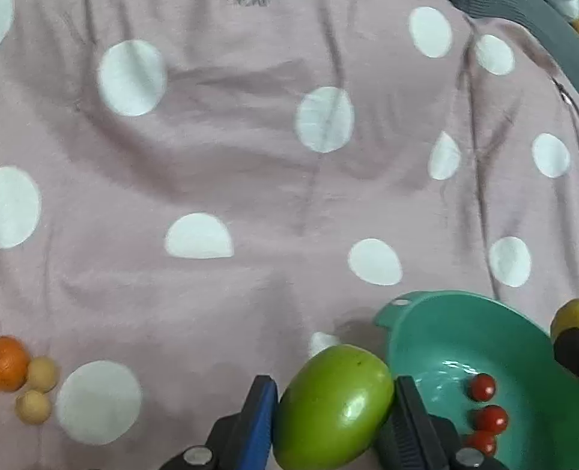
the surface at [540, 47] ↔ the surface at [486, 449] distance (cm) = 66.5
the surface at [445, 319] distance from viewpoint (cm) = 28.9
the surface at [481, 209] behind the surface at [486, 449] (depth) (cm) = 24.4
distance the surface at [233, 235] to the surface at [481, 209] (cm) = 33.1
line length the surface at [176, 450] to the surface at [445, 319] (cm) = 23.8
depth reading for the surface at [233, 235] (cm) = 38.2
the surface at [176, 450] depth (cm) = 20.6
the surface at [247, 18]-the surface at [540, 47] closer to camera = surface at [247, 18]
